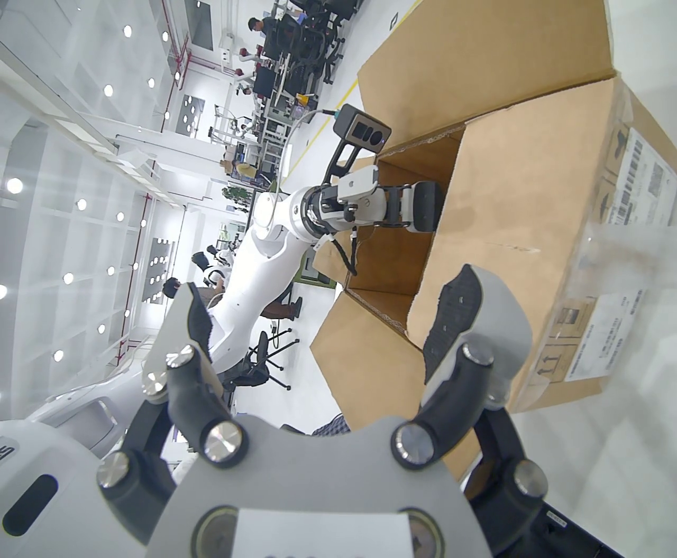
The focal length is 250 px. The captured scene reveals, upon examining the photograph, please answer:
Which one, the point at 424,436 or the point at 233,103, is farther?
the point at 233,103

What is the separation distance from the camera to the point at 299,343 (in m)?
3.109

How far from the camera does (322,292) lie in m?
2.818

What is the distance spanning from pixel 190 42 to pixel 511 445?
7585 millimetres

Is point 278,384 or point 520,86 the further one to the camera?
point 278,384

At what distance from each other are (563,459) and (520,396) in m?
0.190

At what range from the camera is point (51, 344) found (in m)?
3.895

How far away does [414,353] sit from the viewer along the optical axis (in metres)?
0.264

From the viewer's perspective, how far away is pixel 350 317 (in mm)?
414

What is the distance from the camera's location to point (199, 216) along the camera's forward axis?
19.555 ft

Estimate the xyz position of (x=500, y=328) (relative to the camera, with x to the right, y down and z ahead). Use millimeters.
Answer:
(53, 18, 74)

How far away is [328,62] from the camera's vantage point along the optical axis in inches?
144.34

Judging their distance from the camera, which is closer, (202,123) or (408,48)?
(408,48)

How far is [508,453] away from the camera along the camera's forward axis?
0.065 m

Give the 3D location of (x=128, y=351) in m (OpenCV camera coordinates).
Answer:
(-4.521, 1.814, 5.569)

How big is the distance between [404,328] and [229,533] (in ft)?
0.965

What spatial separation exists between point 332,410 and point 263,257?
201.9 cm
